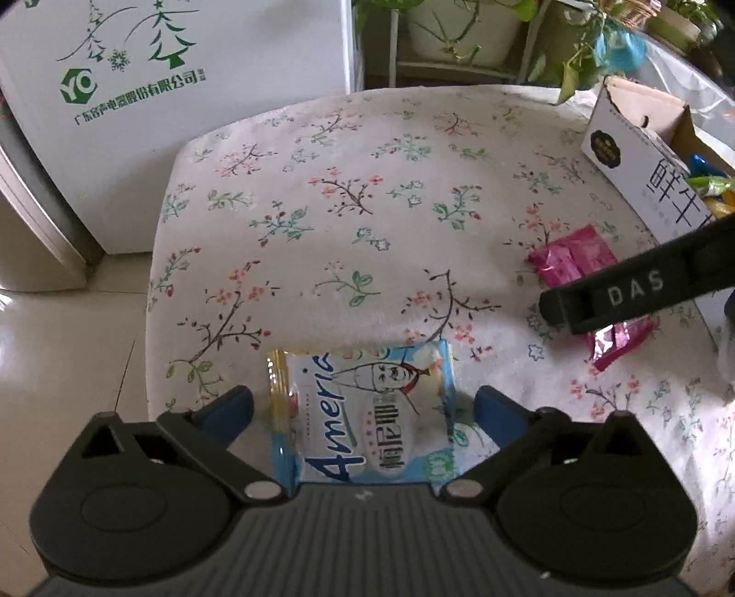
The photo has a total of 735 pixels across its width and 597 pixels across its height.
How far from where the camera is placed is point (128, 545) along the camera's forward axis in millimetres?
36

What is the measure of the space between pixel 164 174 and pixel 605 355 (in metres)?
0.515

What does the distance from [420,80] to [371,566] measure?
68.2 cm

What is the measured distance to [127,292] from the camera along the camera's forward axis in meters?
0.530

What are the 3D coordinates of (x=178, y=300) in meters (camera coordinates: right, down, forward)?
(-0.109, -0.005, 0.182)

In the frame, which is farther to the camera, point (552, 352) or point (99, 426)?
point (552, 352)

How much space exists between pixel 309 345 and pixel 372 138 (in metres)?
0.194

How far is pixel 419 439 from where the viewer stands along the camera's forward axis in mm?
127

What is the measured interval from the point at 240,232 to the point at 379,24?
0.486 metres

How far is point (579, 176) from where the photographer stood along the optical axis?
0.787 feet

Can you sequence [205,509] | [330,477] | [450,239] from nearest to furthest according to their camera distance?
[205,509], [330,477], [450,239]

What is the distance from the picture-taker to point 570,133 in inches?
11.30

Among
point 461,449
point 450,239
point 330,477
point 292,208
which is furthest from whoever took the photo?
point 292,208

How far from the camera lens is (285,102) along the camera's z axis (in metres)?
0.314

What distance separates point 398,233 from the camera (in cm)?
20.1

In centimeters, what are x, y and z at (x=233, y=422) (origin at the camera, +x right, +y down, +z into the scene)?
(-4.9, 4.3, 11.7)

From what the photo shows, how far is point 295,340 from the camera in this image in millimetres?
166

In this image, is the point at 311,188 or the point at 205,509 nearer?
the point at 205,509

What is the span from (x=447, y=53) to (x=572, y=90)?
0.296 metres

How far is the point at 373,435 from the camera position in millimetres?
126

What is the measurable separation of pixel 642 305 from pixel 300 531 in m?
0.118

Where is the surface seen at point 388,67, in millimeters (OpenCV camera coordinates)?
(43, -418, 486)

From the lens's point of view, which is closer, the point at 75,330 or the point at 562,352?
the point at 562,352
